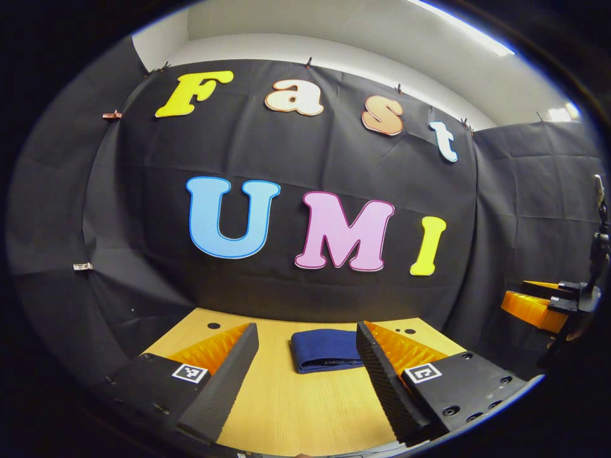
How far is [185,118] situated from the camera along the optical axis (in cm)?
61.4

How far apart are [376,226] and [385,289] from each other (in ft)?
1.030

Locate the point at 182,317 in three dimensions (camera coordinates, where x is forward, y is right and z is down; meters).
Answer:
(0.692, -0.540, 0.433)

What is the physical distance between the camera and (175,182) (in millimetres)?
635

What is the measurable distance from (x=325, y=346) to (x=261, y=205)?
1.935 feet

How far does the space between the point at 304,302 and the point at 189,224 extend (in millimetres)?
558

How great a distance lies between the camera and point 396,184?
2.484ft

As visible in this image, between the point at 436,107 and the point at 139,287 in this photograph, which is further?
the point at 436,107

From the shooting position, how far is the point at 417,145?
2.526 feet

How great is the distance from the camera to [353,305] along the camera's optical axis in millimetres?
787

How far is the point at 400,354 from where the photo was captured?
0.089 m

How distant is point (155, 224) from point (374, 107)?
1.090m

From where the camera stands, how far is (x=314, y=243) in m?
0.718

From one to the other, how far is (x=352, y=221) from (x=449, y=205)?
1.768 feet

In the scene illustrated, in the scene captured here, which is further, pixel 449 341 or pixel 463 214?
pixel 463 214

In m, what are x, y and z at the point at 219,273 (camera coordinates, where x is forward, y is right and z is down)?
(0.697, -0.321, 0.189)

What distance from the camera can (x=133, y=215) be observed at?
0.617m

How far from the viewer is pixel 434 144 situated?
78.6cm

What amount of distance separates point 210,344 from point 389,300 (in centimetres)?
86.1

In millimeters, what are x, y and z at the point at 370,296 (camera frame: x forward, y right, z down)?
(782, 274, 320)
